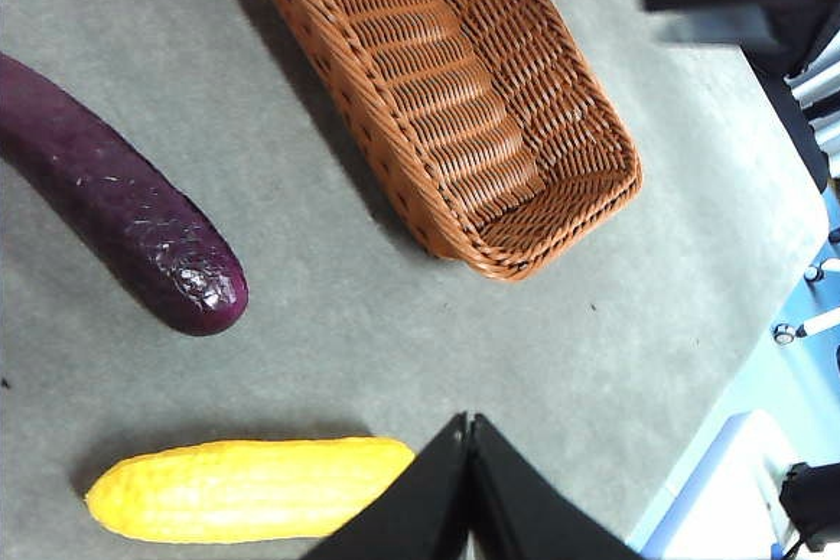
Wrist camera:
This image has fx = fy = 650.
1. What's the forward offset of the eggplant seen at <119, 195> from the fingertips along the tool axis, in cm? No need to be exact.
Roughly 14 centimetres
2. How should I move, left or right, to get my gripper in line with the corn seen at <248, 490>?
Left
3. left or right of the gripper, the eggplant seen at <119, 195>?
Left
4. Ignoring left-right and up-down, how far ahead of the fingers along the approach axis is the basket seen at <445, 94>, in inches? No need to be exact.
Roughly 13 inches
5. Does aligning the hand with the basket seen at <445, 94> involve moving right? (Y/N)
N
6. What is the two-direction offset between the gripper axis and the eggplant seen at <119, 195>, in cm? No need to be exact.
Left: 13 centimetres and up: 2 centimetres
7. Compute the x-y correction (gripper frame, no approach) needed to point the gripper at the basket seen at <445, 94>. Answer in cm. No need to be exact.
Left: 2 centimetres and up: 5 centimetres
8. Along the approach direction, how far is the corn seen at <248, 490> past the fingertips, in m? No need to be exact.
Roughly 0.09 metres
